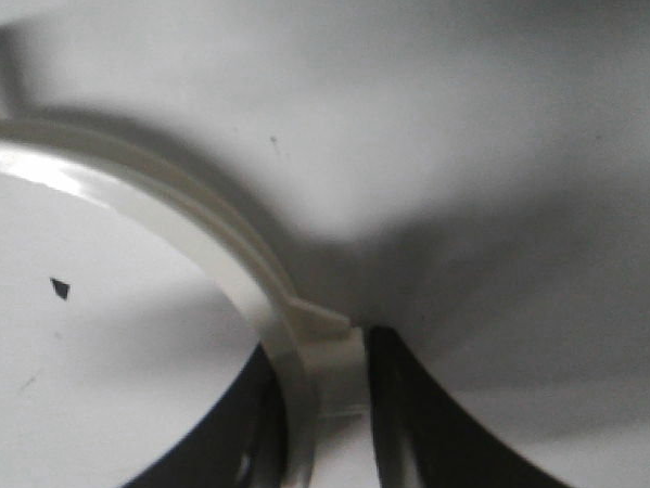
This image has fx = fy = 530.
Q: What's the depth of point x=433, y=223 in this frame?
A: 4.7 inches
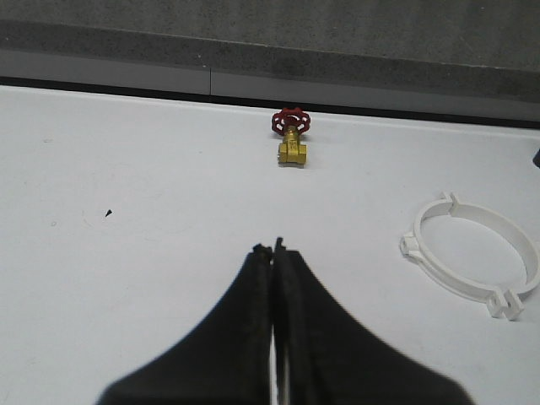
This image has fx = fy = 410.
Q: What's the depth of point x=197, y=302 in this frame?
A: 14.5 inches
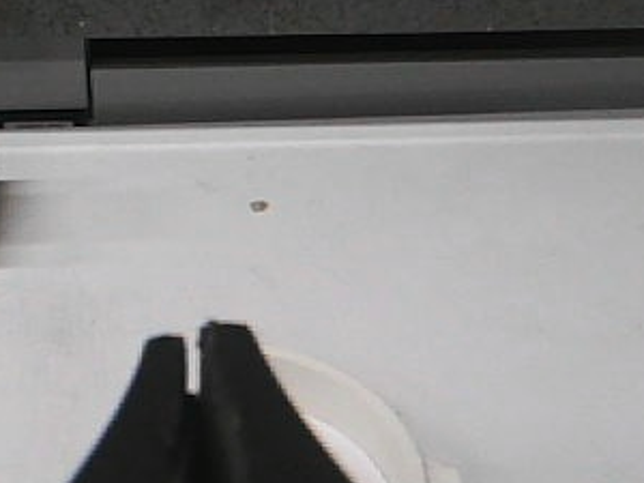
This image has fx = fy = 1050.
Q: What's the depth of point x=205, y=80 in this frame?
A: 22.9 inches
